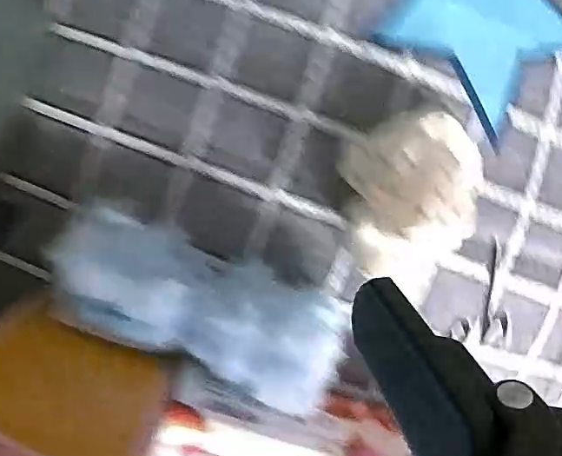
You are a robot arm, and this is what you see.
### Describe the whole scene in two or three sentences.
The camera looks down at a grey surface covered in a grid of white lines, and the image is blurred. A soft-looking pale blue item and a crumpled cream one lie on it, with a bright blue pointed shape at the top right and an orange-brown area at the bottom left. A black gripper finger reaches in from the bottom right.

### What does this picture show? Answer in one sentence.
A blurry close-up shows a dark gripper finger above a grey surface with white grid lines, with a fuzzy pale blue item, a crumpled cream item and a bright blue pointed shape around it.

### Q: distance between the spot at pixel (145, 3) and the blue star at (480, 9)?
16.5 cm

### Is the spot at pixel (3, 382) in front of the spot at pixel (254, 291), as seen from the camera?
Yep

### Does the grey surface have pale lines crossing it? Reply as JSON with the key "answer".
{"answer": "yes"}

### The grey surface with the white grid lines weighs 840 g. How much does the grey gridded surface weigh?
840 g

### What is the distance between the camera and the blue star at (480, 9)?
23.9 cm

